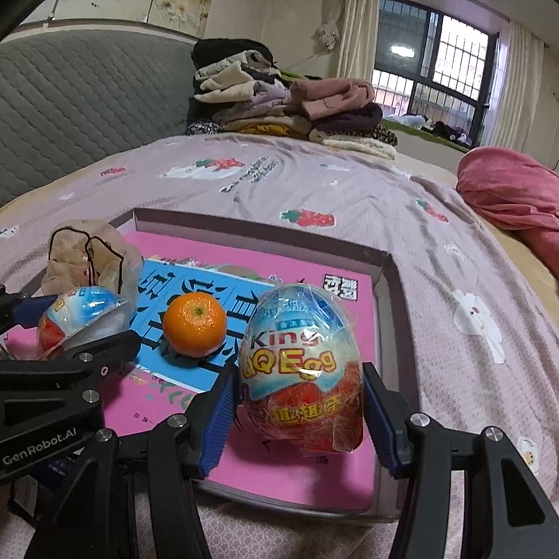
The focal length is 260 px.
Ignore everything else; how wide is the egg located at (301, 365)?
Approximately 4.8cm.
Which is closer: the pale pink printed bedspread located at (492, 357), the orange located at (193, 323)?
The closer one is the orange.
